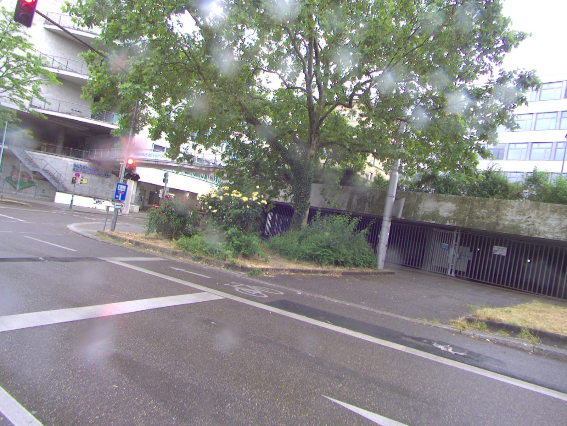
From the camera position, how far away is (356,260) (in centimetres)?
1361

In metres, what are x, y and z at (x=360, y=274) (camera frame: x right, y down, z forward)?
(2.92, 2.24, 12.98)

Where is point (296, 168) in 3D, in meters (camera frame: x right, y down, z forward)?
(0.64, -2.00, 16.31)

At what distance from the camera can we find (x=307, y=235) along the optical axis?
567 inches

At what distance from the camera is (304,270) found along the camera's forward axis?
35.7ft

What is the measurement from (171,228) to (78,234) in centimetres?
348

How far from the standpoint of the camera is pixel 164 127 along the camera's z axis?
19589 mm

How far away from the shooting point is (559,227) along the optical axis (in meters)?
14.6

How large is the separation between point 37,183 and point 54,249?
35475mm

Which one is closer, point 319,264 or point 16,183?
point 319,264

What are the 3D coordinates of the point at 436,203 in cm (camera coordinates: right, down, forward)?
(817, -49, 1827)

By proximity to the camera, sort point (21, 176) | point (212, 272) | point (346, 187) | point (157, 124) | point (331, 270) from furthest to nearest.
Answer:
point (21, 176), point (346, 187), point (157, 124), point (331, 270), point (212, 272)

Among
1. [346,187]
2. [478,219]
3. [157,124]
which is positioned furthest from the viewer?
[346,187]

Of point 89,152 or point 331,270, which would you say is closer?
point 331,270

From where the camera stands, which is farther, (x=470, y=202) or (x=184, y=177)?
(x=184, y=177)

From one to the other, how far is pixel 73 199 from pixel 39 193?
5235 millimetres

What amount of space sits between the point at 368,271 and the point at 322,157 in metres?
11.6

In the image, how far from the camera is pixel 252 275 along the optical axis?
939cm

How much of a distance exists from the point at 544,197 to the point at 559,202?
655mm

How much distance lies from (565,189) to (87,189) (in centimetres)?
4148

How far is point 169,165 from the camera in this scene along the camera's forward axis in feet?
96.4

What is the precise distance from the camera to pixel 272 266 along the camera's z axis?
35.5 feet

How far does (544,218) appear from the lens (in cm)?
1501
